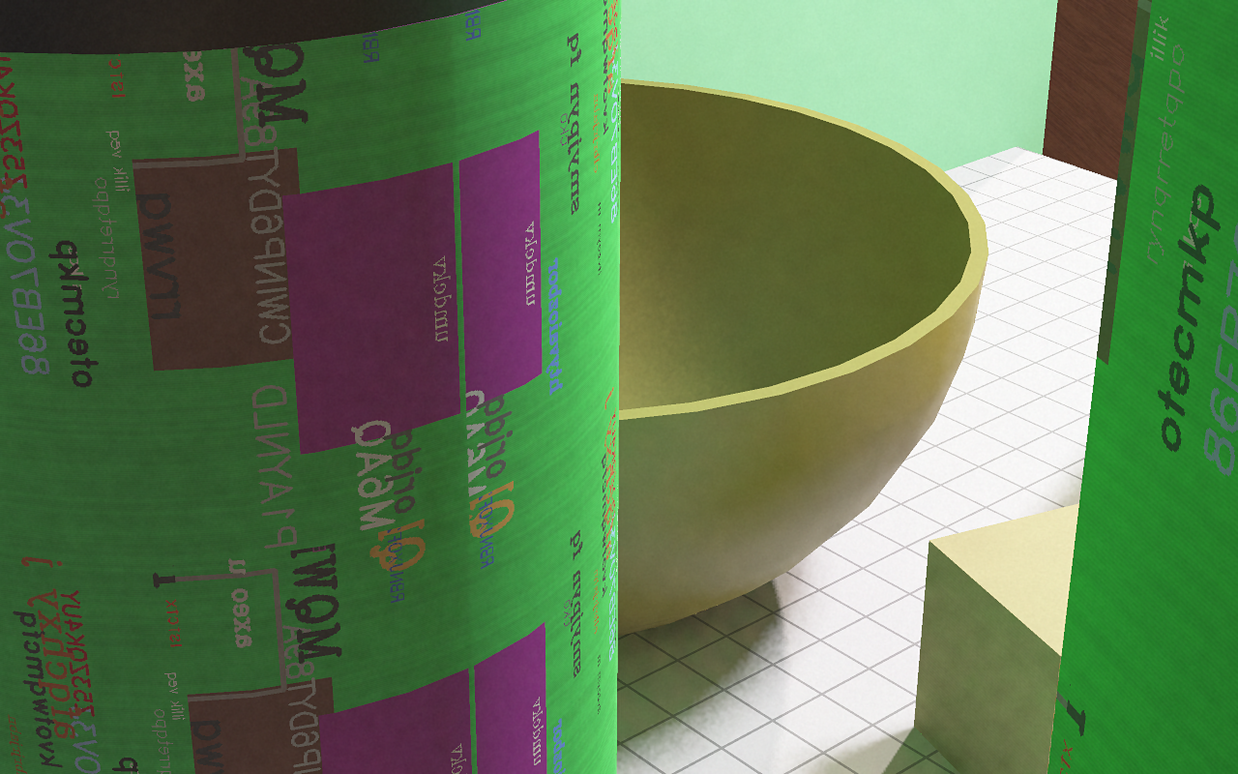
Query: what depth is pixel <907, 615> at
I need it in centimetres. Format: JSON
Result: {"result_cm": 38.4}
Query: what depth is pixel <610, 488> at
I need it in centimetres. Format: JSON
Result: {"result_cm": 23.3}
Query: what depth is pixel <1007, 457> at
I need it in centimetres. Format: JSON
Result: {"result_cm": 43.8}
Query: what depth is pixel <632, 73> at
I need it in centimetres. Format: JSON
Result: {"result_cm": 49.3}
